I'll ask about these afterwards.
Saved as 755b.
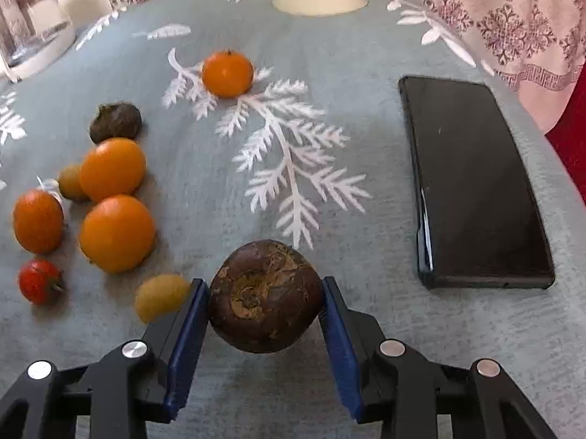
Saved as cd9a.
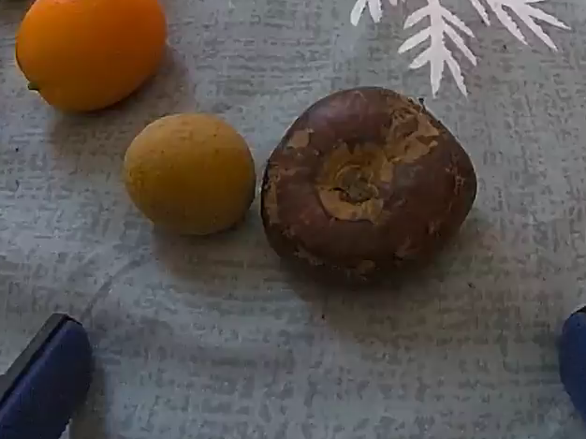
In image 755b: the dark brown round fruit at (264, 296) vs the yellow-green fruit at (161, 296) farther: The yellow-green fruit
